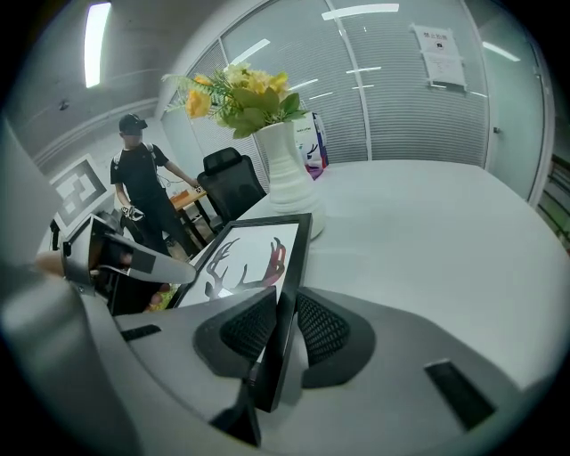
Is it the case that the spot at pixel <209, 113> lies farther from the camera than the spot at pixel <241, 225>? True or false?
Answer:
False.
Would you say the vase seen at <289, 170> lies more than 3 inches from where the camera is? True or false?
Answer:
True.
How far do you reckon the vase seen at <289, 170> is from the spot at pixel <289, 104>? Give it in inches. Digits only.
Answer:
3.9
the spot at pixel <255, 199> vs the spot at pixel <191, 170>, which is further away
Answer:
spot at pixel <191, 170>
